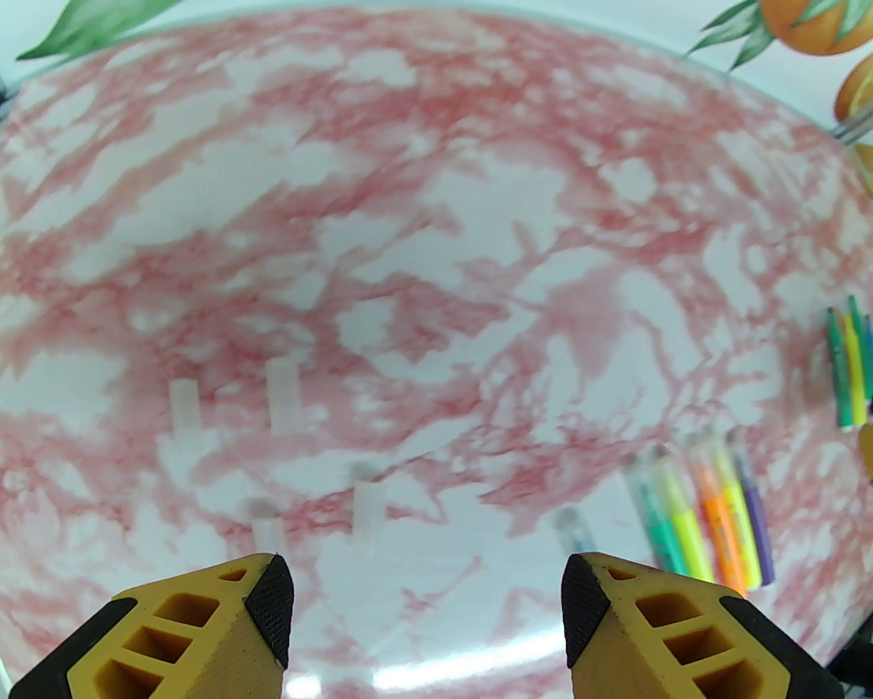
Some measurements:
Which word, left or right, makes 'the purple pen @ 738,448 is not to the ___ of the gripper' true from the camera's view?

left

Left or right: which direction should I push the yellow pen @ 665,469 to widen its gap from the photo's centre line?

right

